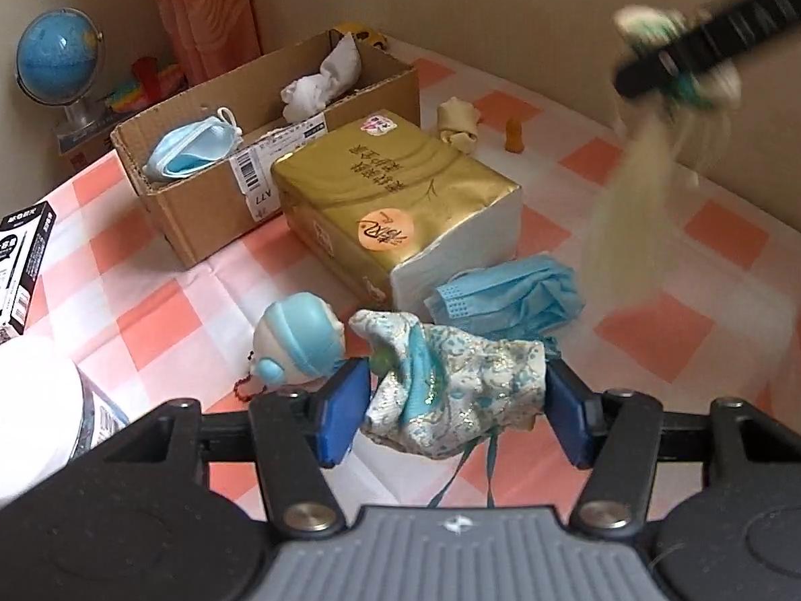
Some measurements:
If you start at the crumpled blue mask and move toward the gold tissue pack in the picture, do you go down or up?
Up
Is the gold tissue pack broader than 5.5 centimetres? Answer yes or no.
Yes
